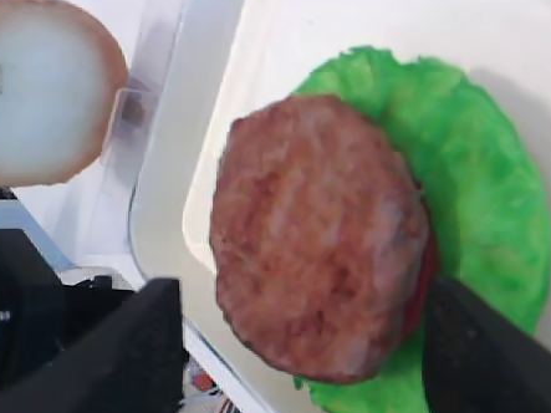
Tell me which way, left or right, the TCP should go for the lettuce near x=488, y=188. right
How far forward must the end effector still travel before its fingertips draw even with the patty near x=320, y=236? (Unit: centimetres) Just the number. 5.9
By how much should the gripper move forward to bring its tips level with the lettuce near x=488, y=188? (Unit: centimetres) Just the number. 5.1
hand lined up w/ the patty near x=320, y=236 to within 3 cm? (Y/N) Y
